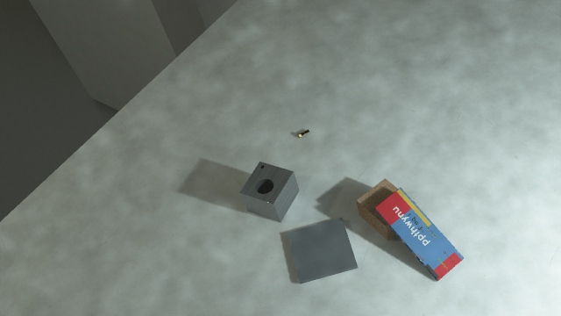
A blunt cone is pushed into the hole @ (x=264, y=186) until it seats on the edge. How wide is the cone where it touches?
approx. 3 cm
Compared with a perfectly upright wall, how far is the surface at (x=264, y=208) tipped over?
approx. 0 deg
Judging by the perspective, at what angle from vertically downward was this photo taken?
approx. 42 deg
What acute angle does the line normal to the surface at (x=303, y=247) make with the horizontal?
approx. 90 deg
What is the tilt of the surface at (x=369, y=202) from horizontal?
approx. 0 deg
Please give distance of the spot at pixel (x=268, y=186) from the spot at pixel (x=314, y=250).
approx. 13 cm
